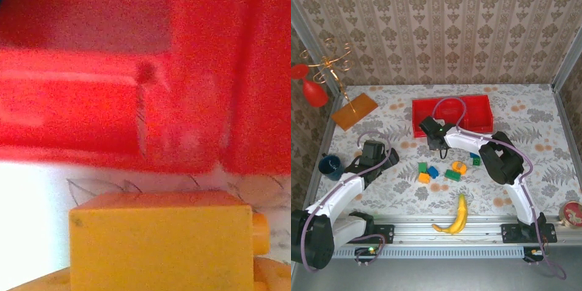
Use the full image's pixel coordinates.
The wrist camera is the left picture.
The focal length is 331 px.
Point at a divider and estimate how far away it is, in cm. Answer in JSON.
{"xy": [233, 54], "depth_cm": 4.7}
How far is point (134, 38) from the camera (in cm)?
10.1
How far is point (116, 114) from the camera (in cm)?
6.1
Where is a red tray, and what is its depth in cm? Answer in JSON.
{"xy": [45, 96], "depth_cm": 6.0}
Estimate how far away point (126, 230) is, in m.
0.066
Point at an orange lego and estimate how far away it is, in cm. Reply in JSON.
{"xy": [158, 265], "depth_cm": 6.6}
